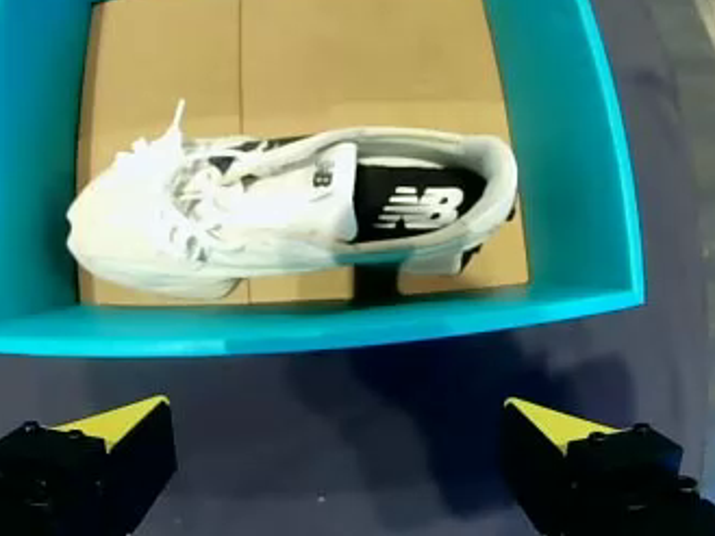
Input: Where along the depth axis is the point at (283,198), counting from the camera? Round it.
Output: 0.23 meters
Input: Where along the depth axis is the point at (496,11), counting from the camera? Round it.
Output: 0.32 meters
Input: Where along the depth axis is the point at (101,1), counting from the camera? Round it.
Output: 0.32 meters
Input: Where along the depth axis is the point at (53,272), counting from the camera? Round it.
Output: 0.29 meters
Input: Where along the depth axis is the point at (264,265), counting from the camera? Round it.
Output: 0.24 meters
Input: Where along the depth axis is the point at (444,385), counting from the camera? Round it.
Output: 0.34 meters
